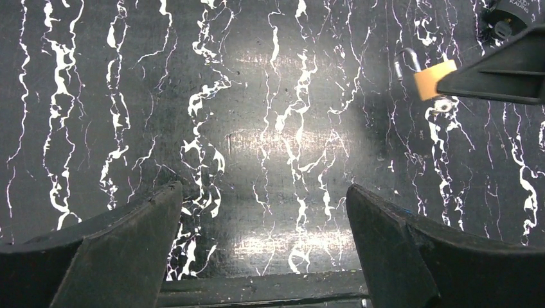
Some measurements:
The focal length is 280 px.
The distance from the gripper fingertips to the small brass padlock is what in millimetres? Number only.

240

